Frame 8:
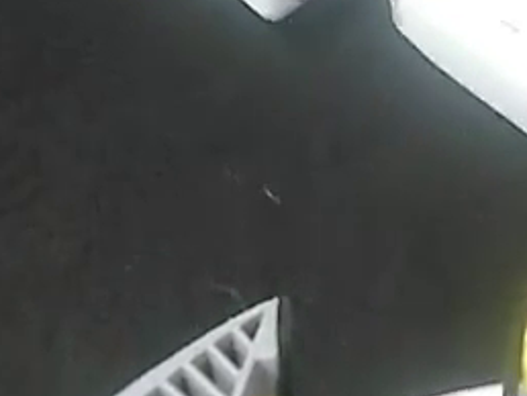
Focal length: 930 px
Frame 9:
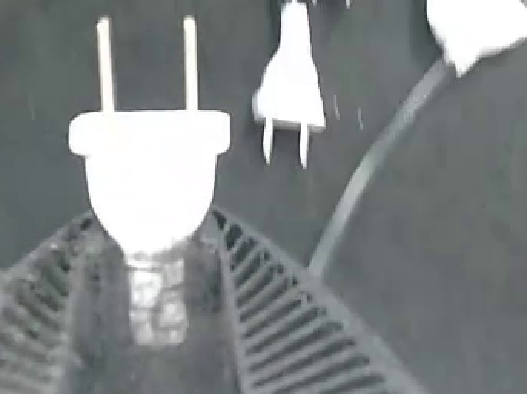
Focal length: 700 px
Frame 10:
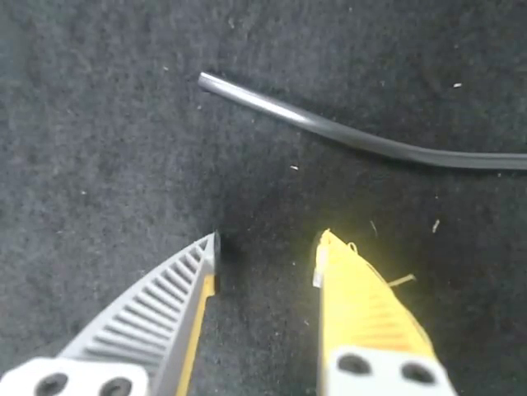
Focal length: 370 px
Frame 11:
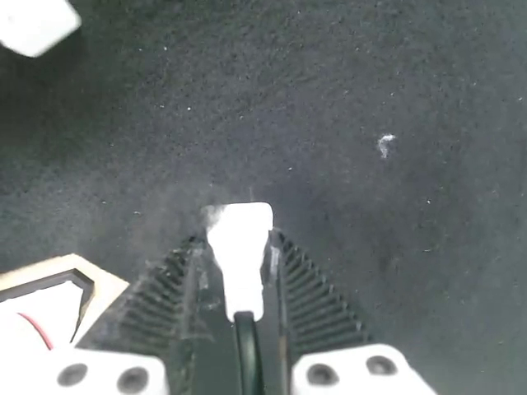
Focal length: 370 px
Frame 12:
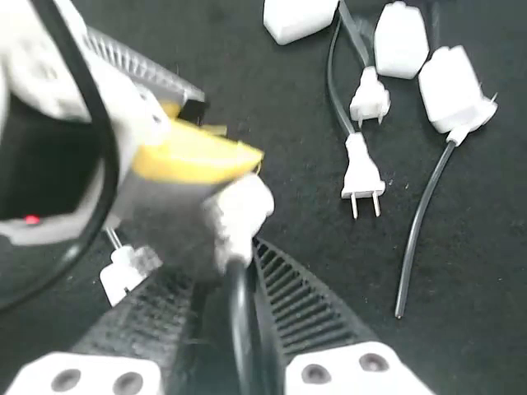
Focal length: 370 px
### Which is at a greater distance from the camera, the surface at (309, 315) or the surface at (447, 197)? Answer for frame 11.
The surface at (447, 197).

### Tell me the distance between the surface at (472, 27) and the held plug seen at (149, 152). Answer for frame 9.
0.200 m or so.

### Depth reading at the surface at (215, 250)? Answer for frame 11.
Roughly 0.118 m.

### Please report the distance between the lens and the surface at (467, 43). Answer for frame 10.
Roughly 0.116 m from the viewpoint.

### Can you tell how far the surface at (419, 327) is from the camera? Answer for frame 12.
About 0.200 m.

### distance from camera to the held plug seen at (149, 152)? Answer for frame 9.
It's about 0.112 m away.

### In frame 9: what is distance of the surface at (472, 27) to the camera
Roughly 0.275 m from the viewpoint.

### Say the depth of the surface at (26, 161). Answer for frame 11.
0.182 m.

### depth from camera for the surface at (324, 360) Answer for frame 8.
Depth: 0.180 m.

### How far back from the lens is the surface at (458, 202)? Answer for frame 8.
Roughly 0.193 m.

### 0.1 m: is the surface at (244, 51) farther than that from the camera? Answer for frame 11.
Yes.

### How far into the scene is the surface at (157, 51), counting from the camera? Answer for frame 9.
Somewhere near 0.234 m.

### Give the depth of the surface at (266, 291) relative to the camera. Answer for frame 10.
Somewhere near 0.141 m.

